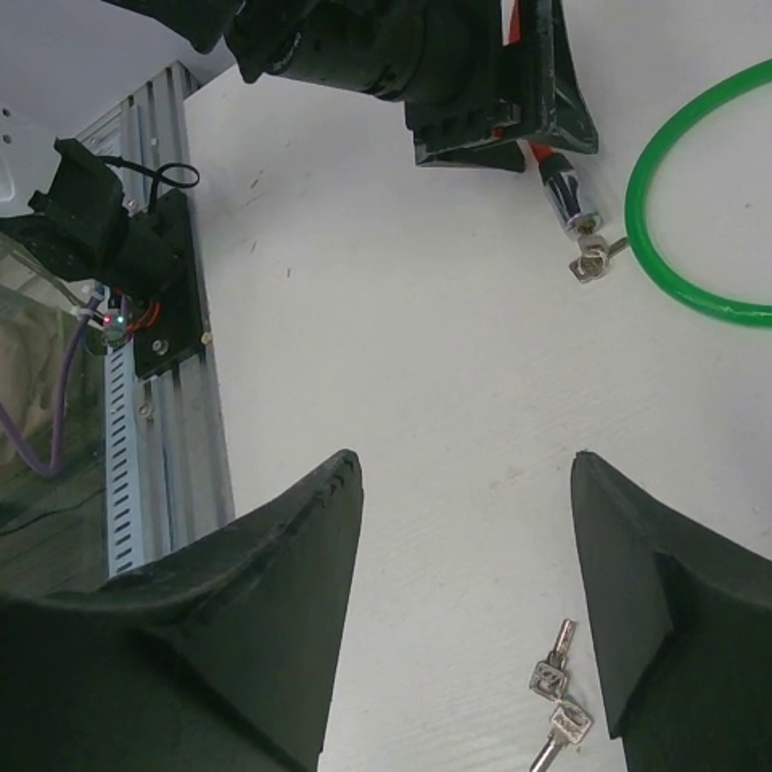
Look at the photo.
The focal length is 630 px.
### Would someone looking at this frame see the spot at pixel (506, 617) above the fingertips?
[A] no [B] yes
A

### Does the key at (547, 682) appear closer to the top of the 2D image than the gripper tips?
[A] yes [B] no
B

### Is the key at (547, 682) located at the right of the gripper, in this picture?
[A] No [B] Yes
B

